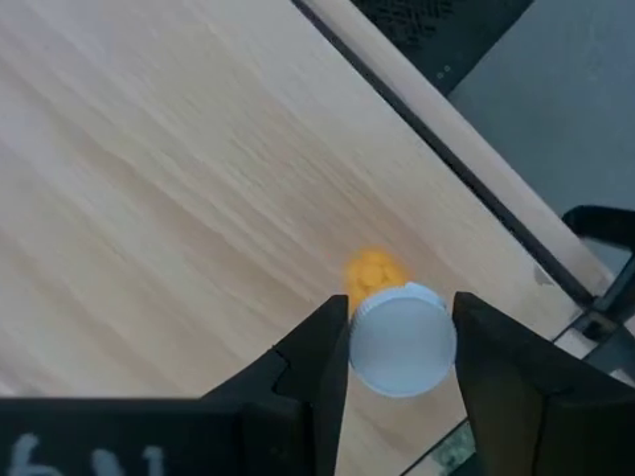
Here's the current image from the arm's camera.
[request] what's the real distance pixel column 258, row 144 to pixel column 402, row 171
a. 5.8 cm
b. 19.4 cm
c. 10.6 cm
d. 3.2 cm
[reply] a
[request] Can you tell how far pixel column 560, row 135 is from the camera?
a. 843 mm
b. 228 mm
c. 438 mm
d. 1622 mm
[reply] a
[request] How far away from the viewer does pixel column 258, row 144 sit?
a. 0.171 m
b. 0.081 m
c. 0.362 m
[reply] a
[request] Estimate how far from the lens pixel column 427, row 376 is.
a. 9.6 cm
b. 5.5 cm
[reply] a
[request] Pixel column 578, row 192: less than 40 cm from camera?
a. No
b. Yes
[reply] a
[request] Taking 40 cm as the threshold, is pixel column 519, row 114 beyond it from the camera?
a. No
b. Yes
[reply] b
